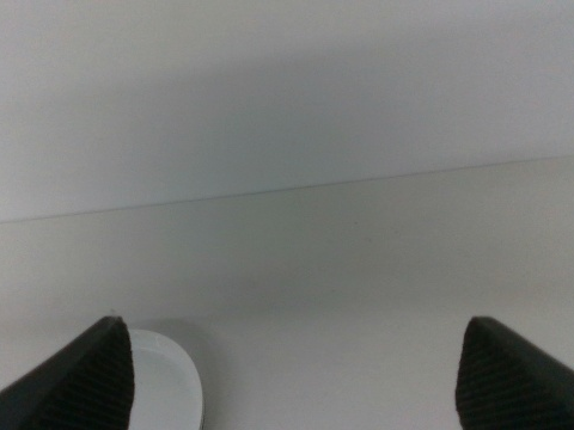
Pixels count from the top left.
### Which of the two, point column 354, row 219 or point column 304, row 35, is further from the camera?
Point column 354, row 219

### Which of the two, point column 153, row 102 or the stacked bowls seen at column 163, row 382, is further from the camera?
Point column 153, row 102

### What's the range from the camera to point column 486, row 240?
Around 549 mm

